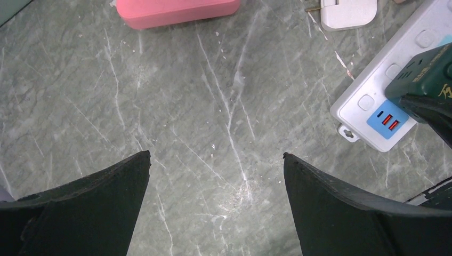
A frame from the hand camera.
> Give the white power strip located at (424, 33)'s coordinates in the camera frame, in inches, with axes x right, y down, z forward.
(8.2, -3.9, 9.3)
